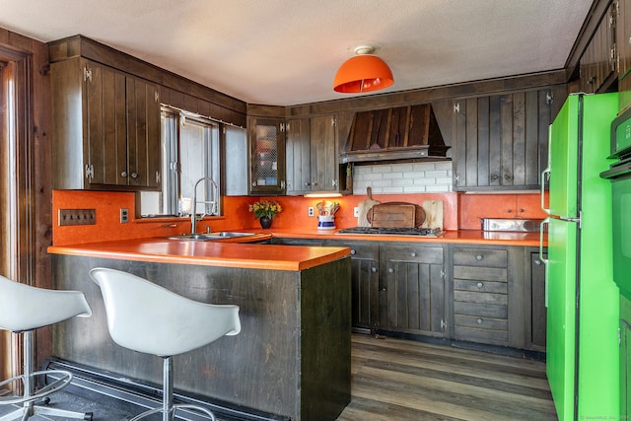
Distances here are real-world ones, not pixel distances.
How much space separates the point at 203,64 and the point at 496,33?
2.06 meters

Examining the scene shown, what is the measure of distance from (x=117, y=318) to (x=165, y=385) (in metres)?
0.39

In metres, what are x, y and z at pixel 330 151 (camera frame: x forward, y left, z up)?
(3.97, -0.16, 0.61)

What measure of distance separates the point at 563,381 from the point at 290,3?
7.52 feet

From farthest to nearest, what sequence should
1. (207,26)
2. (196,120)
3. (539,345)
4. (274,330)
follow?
(196,120) → (539,345) → (207,26) → (274,330)

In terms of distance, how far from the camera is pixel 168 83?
3.09m

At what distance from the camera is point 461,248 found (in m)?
3.06

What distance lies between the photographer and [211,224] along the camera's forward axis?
12.6ft

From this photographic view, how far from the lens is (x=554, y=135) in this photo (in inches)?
83.8

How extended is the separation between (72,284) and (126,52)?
5.32ft

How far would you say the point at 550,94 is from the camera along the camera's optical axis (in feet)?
10.2

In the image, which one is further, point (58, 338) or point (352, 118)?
point (352, 118)

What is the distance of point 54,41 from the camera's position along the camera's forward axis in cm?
253

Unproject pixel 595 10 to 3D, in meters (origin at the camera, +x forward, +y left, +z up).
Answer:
(2.03, -1.48, 1.06)

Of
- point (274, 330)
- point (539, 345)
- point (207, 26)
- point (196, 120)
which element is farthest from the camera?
point (196, 120)

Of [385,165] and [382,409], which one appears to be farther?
[385,165]

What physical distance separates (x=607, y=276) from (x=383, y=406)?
4.35 feet

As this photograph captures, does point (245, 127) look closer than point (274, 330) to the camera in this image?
No

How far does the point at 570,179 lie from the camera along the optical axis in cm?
170

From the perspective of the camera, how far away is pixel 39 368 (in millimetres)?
2527

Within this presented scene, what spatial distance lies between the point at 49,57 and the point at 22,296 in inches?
63.9

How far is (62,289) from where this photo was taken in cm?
253

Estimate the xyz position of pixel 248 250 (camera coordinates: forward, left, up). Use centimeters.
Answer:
(215, 37, -23)
